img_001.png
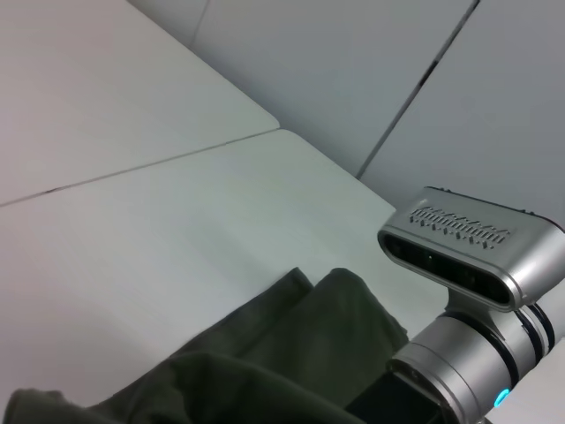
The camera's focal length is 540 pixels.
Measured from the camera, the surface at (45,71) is 66.3 centimeters away.
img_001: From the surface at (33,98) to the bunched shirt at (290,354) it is 40.3 centimeters.
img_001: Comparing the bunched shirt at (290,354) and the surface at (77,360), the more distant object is the bunched shirt at (290,354).
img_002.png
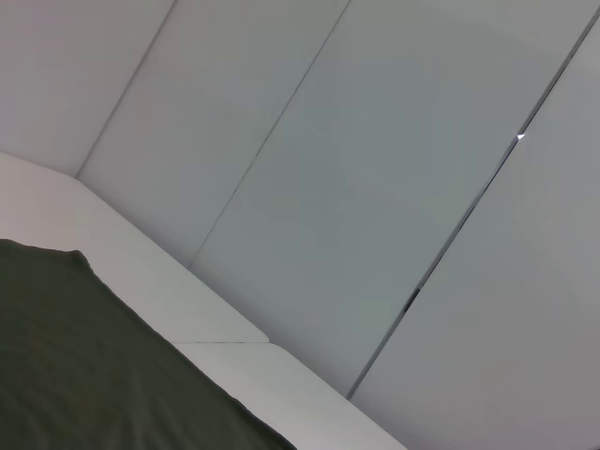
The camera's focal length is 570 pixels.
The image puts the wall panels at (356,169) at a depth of 97.4 centimeters.
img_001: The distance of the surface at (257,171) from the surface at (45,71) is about 28.7 centimeters.
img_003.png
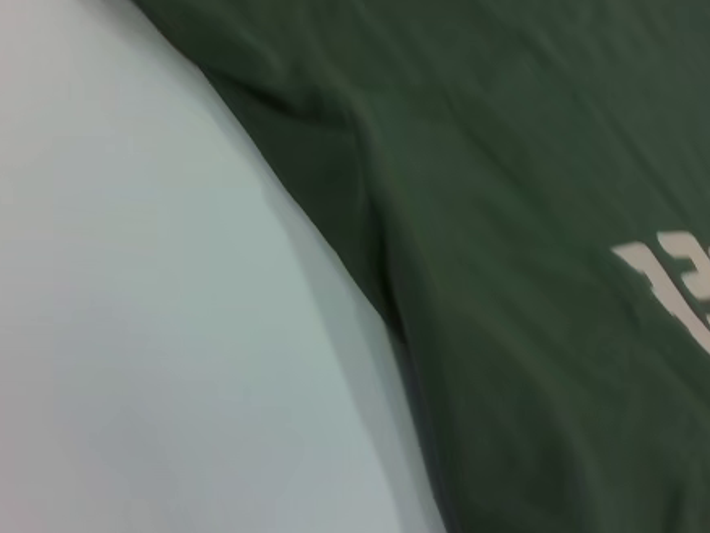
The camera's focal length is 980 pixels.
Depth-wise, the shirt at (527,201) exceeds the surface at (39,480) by 16.6 centimeters.
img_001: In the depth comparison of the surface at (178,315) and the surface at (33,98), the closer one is the surface at (178,315).
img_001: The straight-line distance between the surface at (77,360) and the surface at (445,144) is 62.6 centimeters.
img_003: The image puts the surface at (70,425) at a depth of 20.4 centimeters.
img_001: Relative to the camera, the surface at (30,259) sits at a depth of 42.6 centimeters.
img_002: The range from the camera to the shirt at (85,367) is 51.5 centimeters.
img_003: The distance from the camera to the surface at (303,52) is 33.0 centimeters.
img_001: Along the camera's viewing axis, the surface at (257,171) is 71.6 centimeters out.
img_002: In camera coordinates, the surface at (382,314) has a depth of 91.3 centimeters.
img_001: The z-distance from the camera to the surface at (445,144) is 81.6 centimeters.
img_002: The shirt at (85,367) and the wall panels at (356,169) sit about 59.0 centimeters from each other.
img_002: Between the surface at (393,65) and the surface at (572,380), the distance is 56.5 centimeters.
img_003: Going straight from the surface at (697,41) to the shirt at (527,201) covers 27.1 centimeters.
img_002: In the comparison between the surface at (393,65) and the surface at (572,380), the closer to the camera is the surface at (572,380).
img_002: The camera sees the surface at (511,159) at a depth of 87.4 centimeters.
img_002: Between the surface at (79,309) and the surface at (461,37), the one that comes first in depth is the surface at (79,309).
